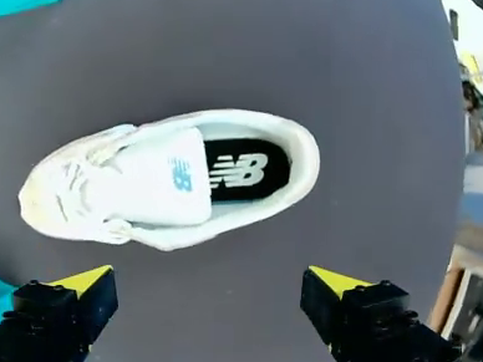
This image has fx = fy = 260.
1. More than 40mm wide: is that true of the white sneaker located at [167, 184]?
yes
2. Which sits closer to the camera, the white sneaker located at [167, 184] or the black insole located at [250, 168], in this frame?
the white sneaker
